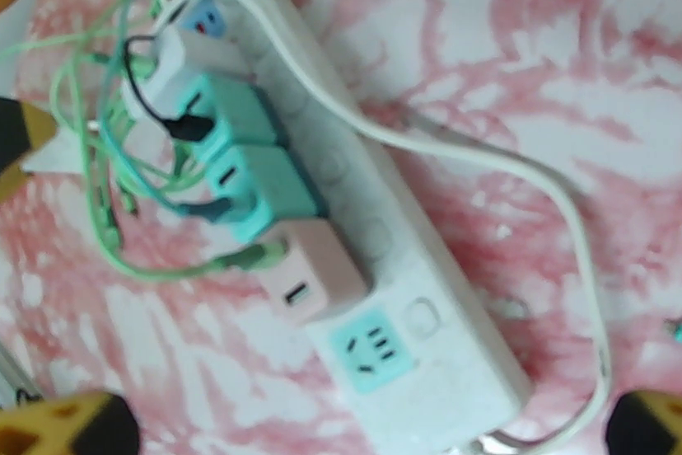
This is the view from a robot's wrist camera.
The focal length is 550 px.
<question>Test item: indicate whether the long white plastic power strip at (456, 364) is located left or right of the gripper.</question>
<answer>Right</answer>
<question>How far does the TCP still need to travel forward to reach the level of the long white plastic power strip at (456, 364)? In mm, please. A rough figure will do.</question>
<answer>104 millimeters</answer>
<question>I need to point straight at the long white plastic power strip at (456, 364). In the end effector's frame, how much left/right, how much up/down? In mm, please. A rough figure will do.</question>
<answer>Right: 34 millimeters, down: 94 millimeters</answer>
